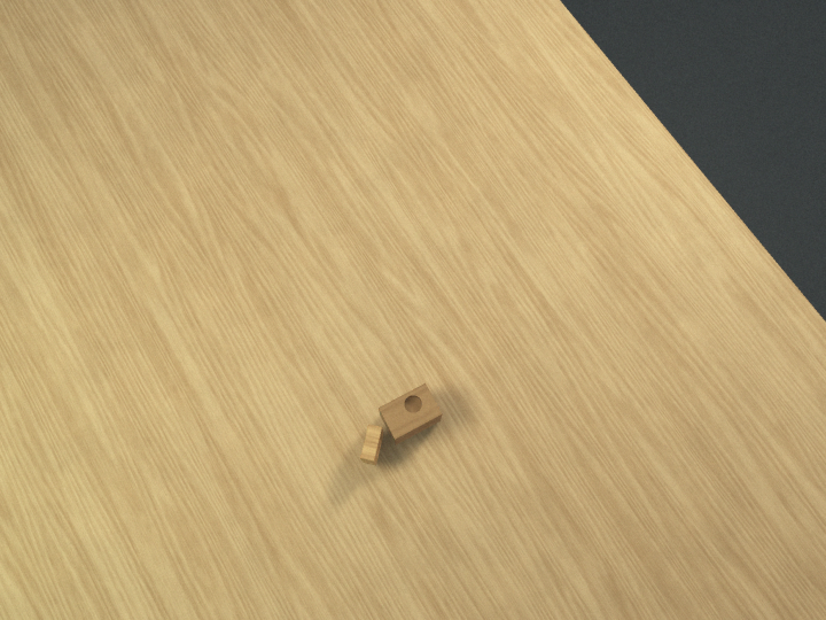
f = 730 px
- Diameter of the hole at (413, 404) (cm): 2.2 centimetres
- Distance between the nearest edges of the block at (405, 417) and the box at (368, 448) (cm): 0.6 centimetres
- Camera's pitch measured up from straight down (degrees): 17 deg
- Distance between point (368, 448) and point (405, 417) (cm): 5.8 centimetres
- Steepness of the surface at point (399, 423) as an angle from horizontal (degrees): 0 deg
